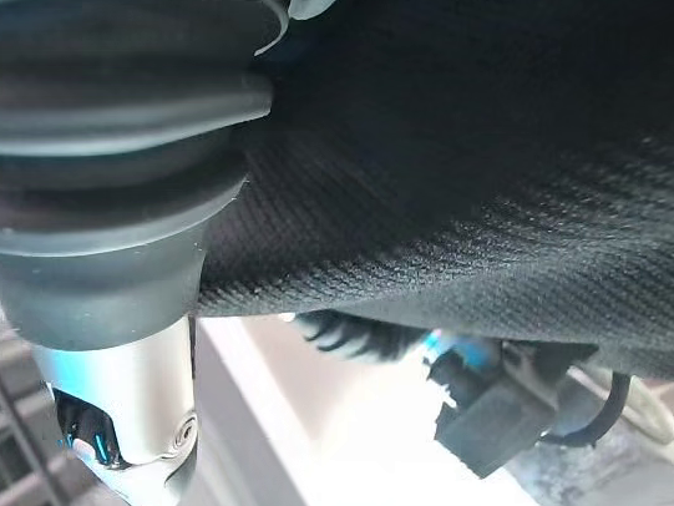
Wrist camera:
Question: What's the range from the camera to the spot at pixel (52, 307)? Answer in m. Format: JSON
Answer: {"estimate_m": 0.060}

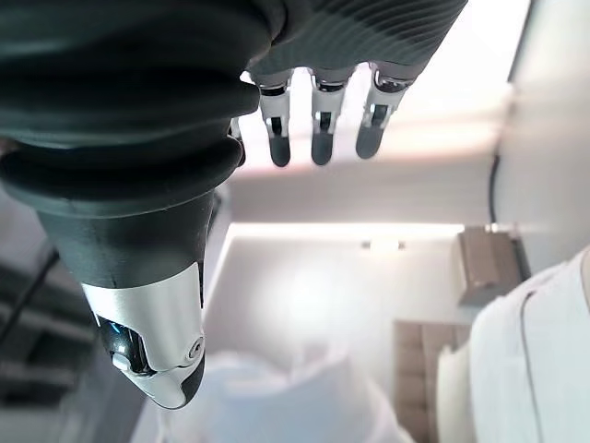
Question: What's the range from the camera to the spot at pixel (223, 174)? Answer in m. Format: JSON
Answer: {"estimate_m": 0.069}

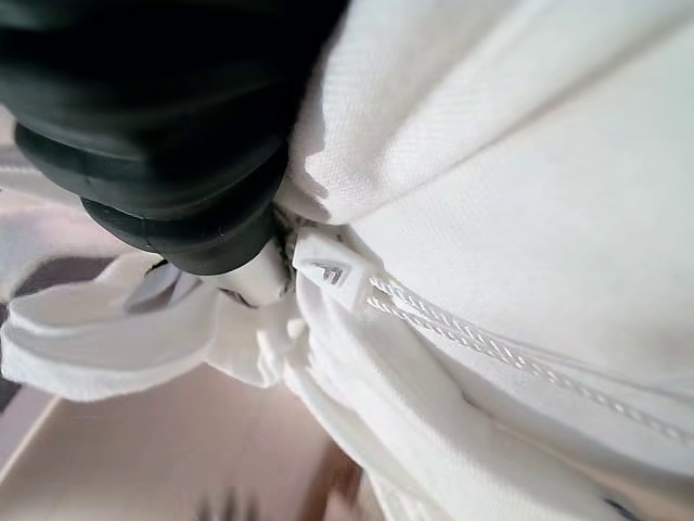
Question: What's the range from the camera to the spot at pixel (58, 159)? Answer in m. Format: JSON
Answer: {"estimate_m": 0.066}

